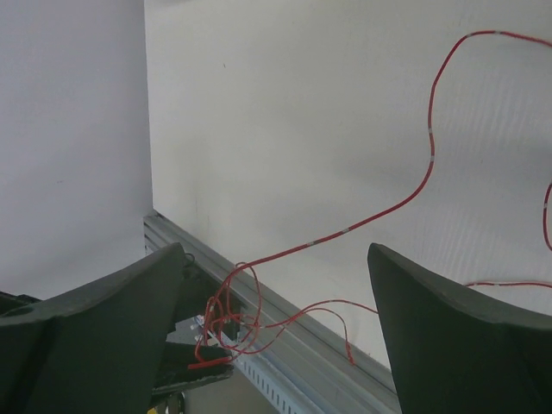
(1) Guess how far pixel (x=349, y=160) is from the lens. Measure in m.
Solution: 0.307 metres
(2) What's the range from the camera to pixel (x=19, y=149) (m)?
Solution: 0.611 metres
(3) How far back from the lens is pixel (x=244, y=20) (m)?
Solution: 0.396 metres
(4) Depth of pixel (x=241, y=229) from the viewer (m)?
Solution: 0.464 metres
